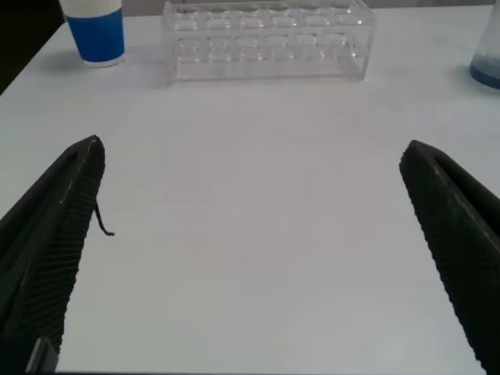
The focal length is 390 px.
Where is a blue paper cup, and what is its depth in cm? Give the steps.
Pixel: (90, 9)
Opposite edges: (69, 25), (122, 22)
Size in the image = √((122 - 69)² + (25 - 22)²) = 53 px
Actual size ≈ 6.3 cm
Depth = focal length · actual size / size in the image = 390 · 6.3 / 53 = 46.4 cm
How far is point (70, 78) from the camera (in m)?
0.49
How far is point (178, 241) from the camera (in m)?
0.29
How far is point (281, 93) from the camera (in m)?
0.44
